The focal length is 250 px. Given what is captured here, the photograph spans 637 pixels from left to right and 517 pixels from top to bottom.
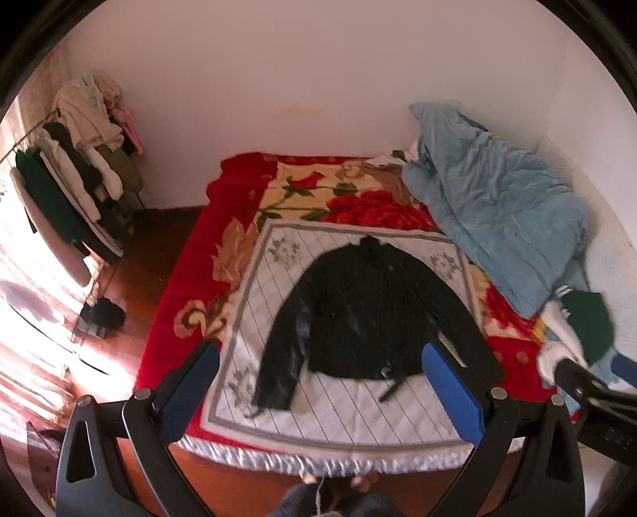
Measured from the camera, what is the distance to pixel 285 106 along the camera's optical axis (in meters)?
1.080

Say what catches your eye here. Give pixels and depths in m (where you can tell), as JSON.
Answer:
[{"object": "white patterned cloth", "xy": [279, 414], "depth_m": 0.563}, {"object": "clothes rack", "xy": [72, 191]}, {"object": "black leather jacket", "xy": [358, 314], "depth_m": 0.743}, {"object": "wooden floor", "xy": [131, 275], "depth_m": 1.354}]

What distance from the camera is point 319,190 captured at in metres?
1.124

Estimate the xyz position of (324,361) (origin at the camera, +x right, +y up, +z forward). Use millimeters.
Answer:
(10, -264, 657)

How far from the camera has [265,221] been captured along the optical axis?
1006 millimetres

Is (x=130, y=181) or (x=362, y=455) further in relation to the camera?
(x=130, y=181)

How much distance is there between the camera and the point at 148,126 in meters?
1.082

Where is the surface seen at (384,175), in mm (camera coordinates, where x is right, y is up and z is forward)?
(323, 475, 1139)

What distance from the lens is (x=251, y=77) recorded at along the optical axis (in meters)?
0.932

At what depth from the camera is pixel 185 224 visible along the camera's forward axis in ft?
5.252

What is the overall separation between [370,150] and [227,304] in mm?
1123

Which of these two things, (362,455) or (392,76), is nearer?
(362,455)

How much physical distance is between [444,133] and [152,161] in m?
1.838

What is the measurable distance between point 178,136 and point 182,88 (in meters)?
0.343

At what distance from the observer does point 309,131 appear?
3.940 ft

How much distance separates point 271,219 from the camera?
1013 mm

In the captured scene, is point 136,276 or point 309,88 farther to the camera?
point 136,276

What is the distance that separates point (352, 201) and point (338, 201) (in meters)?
0.062
